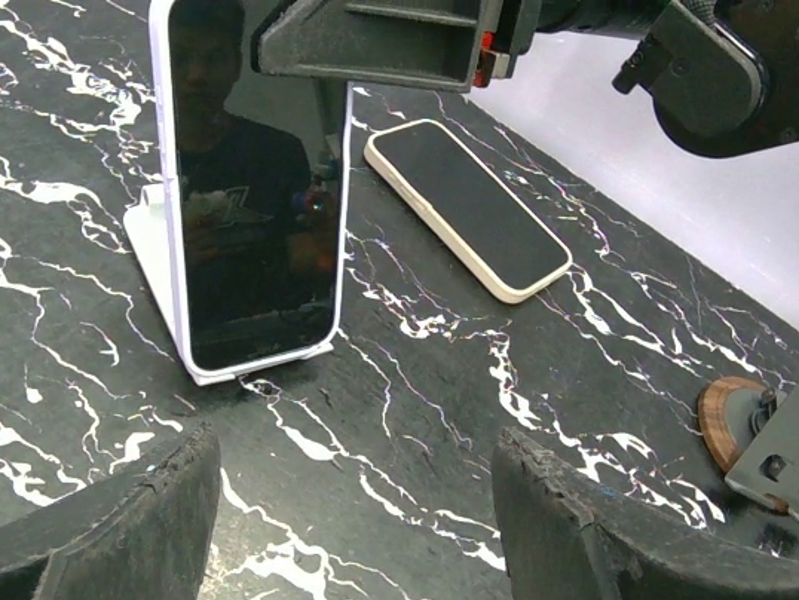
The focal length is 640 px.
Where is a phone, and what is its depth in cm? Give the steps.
Pixel: (487, 226)
Endpoints: (391, 129), (545, 286)
Span in pixels = sqrt((545 - 391)^2 + (286 - 129)^2) = 220 px
Physical span: about 15.2 cm
Depth = focal length * physical span / span in pixels = 640 * 15.2 / 220 = 44.2 cm
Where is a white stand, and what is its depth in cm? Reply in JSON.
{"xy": [146, 223], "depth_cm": 32.9}
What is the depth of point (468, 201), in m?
0.43
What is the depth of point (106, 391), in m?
0.28
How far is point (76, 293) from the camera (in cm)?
30.6
